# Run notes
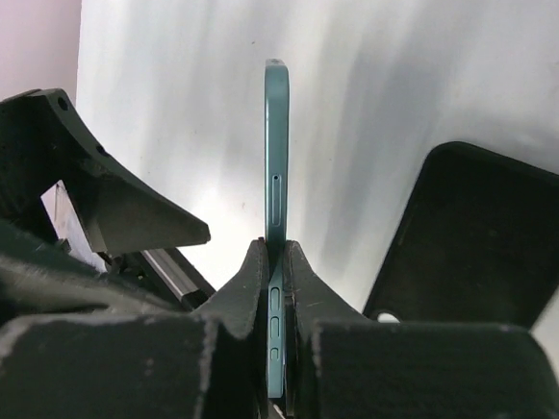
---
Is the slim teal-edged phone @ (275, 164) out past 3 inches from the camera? yes
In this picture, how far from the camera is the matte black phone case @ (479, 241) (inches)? 7.3 inches
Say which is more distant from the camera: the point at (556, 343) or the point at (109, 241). the point at (109, 241)
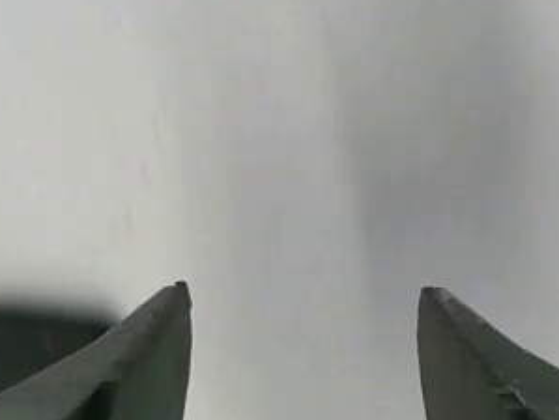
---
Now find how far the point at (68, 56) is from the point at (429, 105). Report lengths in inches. 5.5 inches
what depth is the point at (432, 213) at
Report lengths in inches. 8.7 inches
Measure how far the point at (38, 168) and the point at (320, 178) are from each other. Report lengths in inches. 4.6 inches
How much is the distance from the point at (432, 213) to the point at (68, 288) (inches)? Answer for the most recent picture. 5.6 inches
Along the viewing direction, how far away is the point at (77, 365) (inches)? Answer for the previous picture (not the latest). 1.3 inches
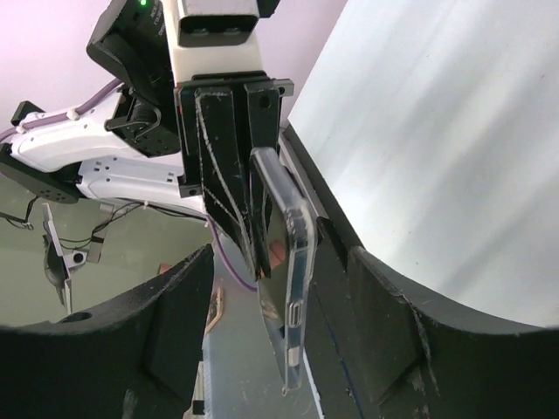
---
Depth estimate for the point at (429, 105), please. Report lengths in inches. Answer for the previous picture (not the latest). 8.8 inches
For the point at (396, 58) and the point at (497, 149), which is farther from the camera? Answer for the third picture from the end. the point at (396, 58)
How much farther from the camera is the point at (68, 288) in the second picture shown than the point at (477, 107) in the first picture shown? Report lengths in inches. 4.0 inches
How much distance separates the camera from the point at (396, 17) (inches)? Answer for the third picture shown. 18.9 inches
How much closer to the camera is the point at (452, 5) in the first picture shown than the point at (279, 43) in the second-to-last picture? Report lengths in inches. 2.6 inches
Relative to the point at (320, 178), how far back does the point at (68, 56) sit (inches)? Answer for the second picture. 1.7 inches
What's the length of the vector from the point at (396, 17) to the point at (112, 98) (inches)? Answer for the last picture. 15.6 inches
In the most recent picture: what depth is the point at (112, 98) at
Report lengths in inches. 14.5 inches
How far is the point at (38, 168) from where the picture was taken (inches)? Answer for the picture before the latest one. 11.2 inches
